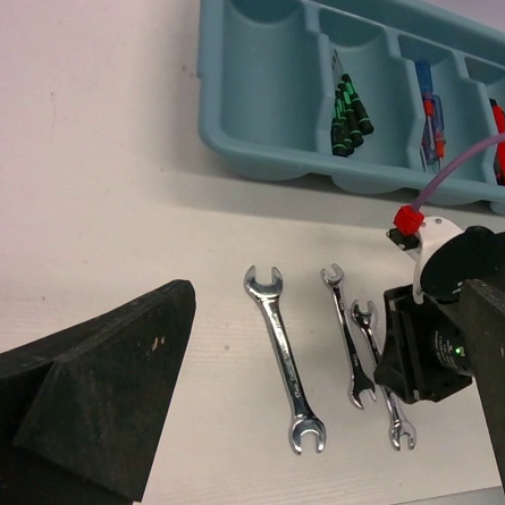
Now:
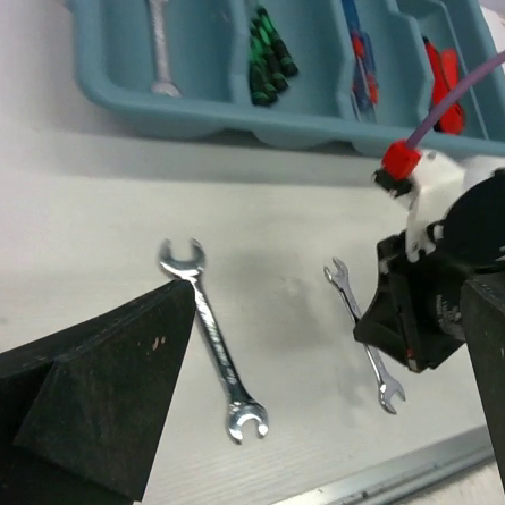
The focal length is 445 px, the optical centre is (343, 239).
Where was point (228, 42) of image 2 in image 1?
[317, 103]
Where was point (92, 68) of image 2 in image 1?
[212, 122]
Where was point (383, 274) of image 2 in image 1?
moved
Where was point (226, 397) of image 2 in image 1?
[291, 410]
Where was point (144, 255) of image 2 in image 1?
[234, 278]
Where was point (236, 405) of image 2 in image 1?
[299, 418]
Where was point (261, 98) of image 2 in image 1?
[340, 148]
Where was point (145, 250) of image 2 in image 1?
[235, 273]
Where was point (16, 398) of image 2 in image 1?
on the gripper
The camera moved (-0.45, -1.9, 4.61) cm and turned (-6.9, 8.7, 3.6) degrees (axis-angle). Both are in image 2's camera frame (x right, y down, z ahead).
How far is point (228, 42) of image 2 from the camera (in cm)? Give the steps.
In image 1: (317, 103)
Lens distortion: small
Corrected for the turn = (317, 103) rotated by (6.9, -8.7, -3.6) degrees = (234, 42)
Disparity in x = 234 - 228 = 6 px, too small to triangulate
Depth ≈ 41.1 cm
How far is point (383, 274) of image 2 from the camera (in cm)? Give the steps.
In image 1: it moved, so can't triangulate
Depth ≈ 31.9 cm
